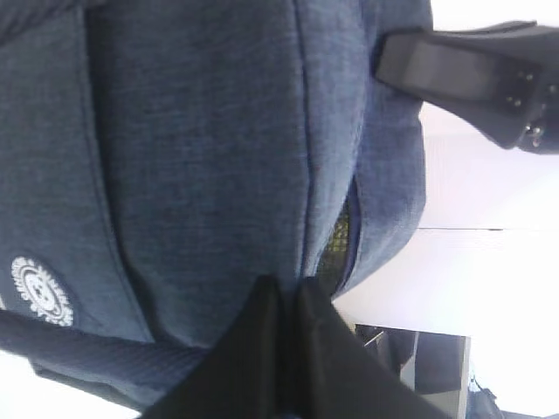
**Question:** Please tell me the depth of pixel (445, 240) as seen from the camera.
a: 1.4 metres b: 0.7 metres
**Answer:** a

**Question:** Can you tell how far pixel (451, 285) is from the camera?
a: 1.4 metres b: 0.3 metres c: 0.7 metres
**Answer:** a

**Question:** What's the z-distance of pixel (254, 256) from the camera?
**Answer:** 0.1 metres

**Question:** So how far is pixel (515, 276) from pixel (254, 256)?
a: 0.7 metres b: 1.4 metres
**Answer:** b

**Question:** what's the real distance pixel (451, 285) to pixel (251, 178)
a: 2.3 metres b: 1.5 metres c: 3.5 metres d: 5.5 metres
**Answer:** b

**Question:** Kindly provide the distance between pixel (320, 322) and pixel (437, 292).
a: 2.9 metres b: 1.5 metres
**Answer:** b

